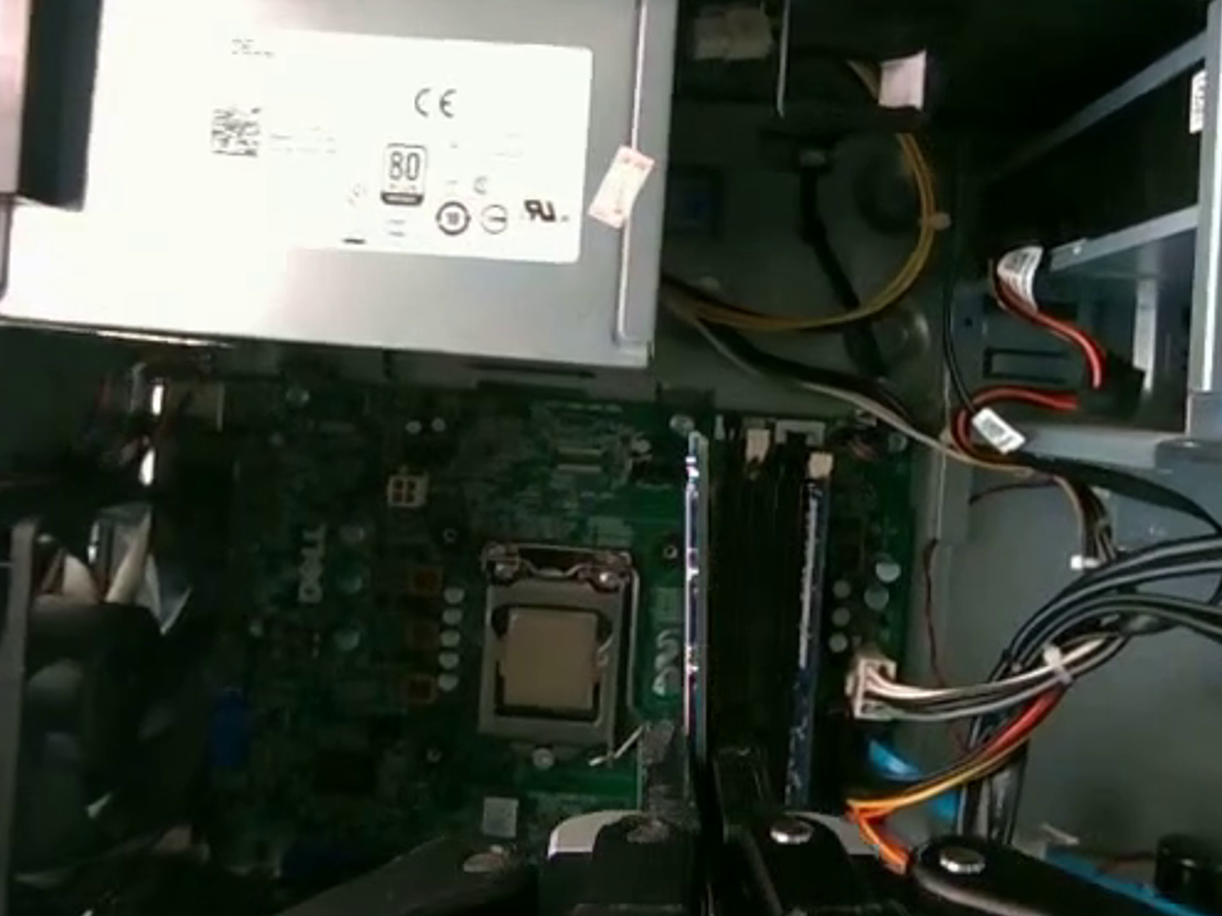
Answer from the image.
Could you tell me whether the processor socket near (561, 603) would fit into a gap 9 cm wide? yes
